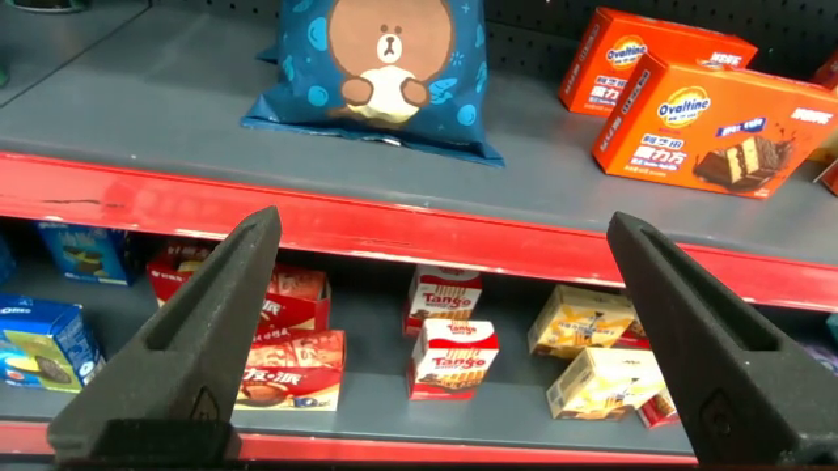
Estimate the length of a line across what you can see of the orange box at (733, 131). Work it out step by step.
Physical span ≈ 18.7 cm
Edges: (613, 109), (818, 148)
Span in the image = √((818 - 613)² + (148 - 109)²) = 209 px
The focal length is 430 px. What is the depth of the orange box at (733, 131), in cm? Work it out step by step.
Depth = focal length · physical span / span in the image = 430 · 18.7 / 209 = 38.5 cm
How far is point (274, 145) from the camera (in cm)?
32.1
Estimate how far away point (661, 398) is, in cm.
63.0
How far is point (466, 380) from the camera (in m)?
0.60
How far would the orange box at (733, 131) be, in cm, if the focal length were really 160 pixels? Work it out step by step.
Depth = focal length · physical span / span in the image = 160 · 18.7 / 209 = 14.3 cm
